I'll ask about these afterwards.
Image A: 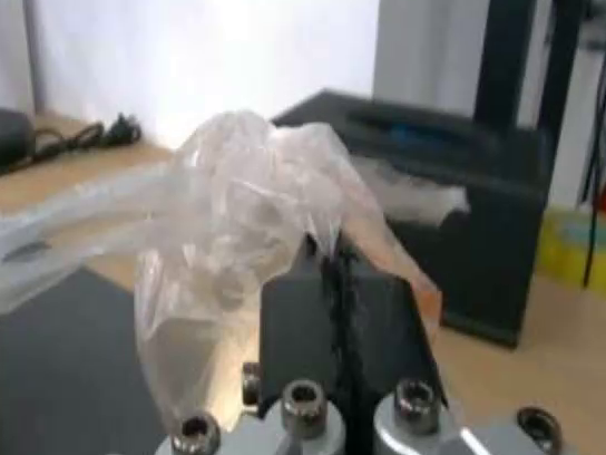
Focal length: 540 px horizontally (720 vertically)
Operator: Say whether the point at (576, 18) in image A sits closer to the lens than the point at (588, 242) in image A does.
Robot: no
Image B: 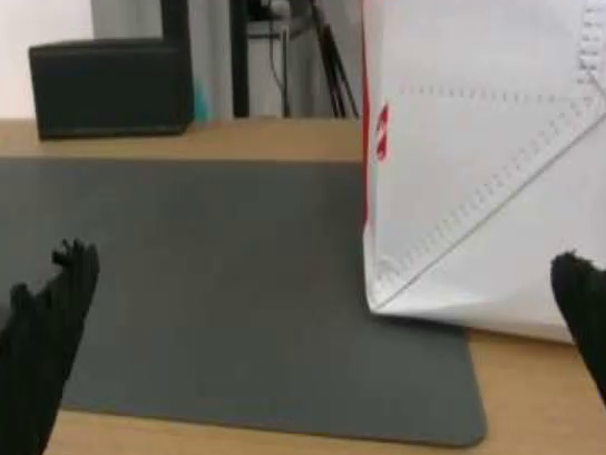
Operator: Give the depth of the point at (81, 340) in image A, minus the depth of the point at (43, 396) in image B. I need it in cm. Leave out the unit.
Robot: 26.1
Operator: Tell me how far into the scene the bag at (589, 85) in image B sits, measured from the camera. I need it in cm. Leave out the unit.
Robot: 25.4
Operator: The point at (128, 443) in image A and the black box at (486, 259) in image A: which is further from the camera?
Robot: black box at (486, 259) in image A
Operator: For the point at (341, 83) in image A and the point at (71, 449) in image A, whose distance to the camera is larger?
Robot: point at (341, 83) in image A
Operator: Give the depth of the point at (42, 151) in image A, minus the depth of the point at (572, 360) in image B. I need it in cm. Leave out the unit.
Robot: 33.4
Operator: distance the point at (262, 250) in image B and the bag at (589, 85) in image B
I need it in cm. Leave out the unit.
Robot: 23.4
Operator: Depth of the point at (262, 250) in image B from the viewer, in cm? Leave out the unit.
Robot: 41.2
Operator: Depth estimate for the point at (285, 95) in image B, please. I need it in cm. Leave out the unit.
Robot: 197.0
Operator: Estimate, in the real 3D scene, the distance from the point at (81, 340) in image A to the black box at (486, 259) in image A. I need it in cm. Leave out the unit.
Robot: 27.7
